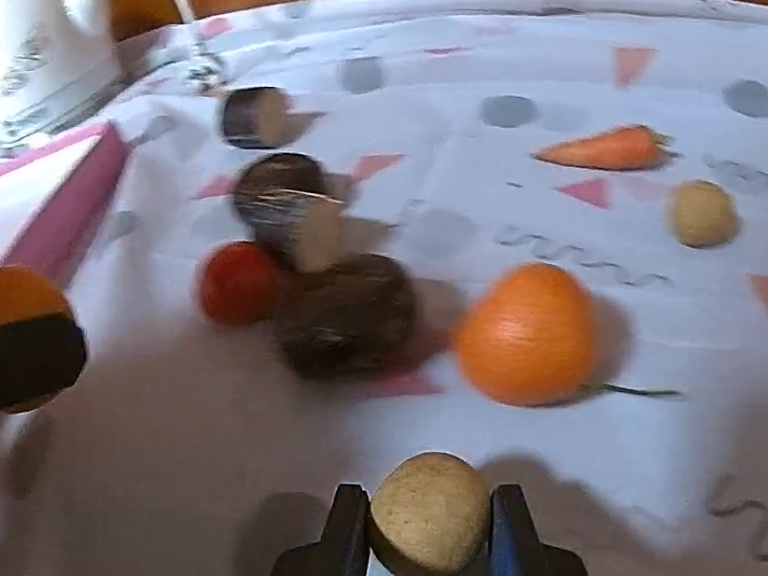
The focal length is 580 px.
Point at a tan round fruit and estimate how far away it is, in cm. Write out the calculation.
Pixel: (431, 511)
Edges: (370, 517), (489, 517)
Size in pixels = 489 - 370 = 119 px
True size: about 2.4 cm
Distance = focal length * true size / size in pixels = 580 * 2.4 / 119 = 11.7 cm
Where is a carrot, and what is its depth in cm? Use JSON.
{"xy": [623, 148], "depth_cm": 23.9}
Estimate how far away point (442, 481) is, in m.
0.114
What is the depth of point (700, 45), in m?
0.327
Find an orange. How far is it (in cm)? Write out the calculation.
Pixel: (524, 346)
Edges: (484, 393), (582, 287)
Size in pixels = sqrt((582 - 484)^2 + (393 - 287)^2) = 144 px
True size: about 3.9 cm
Distance = focal length * true size / size in pixels = 580 * 3.9 / 144 = 15.7 cm
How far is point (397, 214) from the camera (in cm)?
24.1
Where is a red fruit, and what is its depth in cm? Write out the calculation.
Pixel: (240, 274)
Edges: (237, 242), (237, 326)
Size in pixels = 326 - 242 = 84 px
True size: about 3.0 cm
Distance = focal length * true size / size in pixels = 580 * 3.0 / 84 = 20.7 cm
